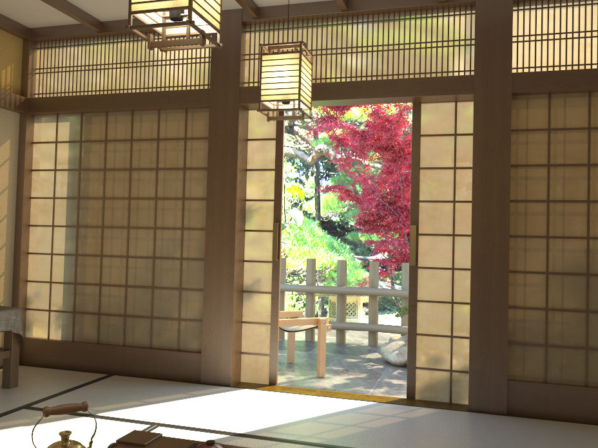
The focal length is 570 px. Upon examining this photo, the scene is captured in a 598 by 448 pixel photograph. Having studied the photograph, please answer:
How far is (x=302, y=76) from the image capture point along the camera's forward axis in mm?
2918

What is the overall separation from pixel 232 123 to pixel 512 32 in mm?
2165

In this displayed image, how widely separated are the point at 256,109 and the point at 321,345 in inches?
87.5

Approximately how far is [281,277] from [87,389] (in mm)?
3367

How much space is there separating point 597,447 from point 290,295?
7.52 metres

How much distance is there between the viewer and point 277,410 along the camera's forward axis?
3.85 meters

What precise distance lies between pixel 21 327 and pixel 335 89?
2.95 metres

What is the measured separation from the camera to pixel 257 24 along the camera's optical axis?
15.1 ft

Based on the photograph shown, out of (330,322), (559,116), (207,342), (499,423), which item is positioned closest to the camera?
(499,423)

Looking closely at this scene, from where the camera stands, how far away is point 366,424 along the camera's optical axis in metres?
3.61

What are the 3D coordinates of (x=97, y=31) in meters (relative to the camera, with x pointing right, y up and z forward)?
(-1.73, 1.66, 4.93)

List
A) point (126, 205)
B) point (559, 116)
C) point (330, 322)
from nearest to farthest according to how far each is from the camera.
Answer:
point (559, 116) < point (126, 205) < point (330, 322)

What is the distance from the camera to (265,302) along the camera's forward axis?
4629 mm

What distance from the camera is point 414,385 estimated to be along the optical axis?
14.0ft

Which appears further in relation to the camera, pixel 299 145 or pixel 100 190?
pixel 299 145

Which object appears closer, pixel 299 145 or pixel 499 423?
pixel 499 423

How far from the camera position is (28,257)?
17.0 feet

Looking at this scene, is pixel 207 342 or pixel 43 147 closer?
pixel 207 342

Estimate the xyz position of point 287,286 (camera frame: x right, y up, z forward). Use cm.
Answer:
(-14, -78, 717)

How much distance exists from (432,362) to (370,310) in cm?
273

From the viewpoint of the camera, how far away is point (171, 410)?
3814 mm

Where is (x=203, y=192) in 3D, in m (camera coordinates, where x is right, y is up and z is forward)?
(-0.79, 0.26, 4.70)

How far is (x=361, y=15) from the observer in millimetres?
4367
